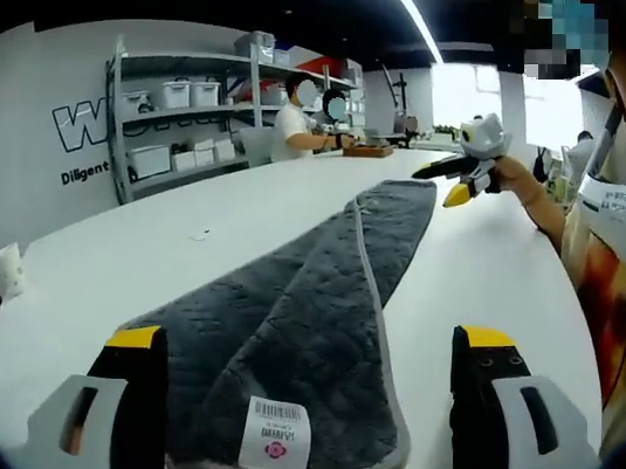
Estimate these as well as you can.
Give me the depth of the spot at pixel 291,163. I need it in m. Leave out the unit.

1.27

Compared with the spot at pixel 465,66, is the long grey towel at 315,304 farther from the camera? Yes or no?

no

What is the depth value of the white table at 138,269? I need it in m. Leave out the unit.

0.31

Please tell me the depth of the spot at pixel 407,69 as seen from the camera. I need it in m. Leave out the unit.

4.91

What's the as-the-crow-flies distance from the white table at 138,269 to the spot at pixel 422,75? I need it in m. Leave out the unit.

6.62

depth of the spot at pixel 369,22
I need it in m. Leave out the unit.

2.99

Distance of the spot at pixel 422,75 from the lens? I need it in m. Leave out the unit.

4.73

